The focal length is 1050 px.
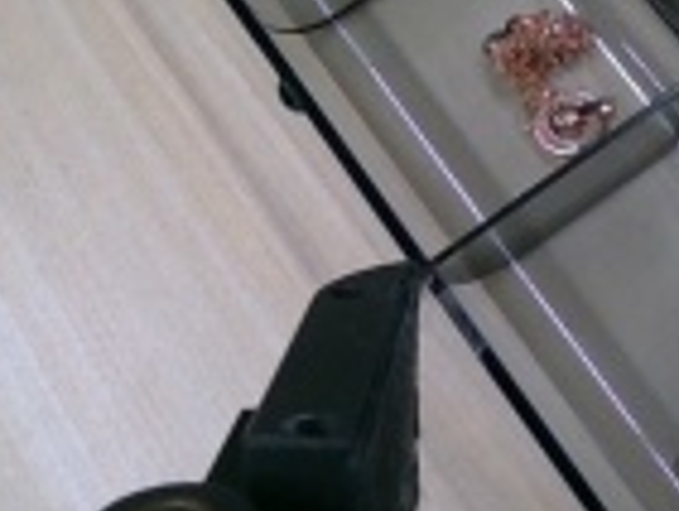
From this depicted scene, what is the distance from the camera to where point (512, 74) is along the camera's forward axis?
0.632 feet

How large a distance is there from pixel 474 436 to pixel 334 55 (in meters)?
0.08

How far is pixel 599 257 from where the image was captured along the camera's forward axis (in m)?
0.18

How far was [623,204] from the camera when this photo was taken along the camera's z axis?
0.18 meters

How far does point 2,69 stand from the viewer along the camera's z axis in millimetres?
223

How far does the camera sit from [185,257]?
20.3cm

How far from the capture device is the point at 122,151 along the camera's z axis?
0.693ft

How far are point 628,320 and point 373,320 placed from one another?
0.332 feet

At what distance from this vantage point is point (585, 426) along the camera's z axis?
176mm

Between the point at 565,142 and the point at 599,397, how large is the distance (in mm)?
47

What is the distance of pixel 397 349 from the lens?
0.285ft

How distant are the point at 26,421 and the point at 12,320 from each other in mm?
20

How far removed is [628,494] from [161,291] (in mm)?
93

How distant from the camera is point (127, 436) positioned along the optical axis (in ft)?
0.65

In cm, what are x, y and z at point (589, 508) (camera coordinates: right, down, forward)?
(4.2, 4.2, 17.0)

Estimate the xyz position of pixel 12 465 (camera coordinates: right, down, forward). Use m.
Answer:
(-0.059, 0.038, 0.201)

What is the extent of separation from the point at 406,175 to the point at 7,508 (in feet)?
0.31

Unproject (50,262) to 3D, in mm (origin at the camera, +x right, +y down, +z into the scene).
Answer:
(-54, 1, 209)
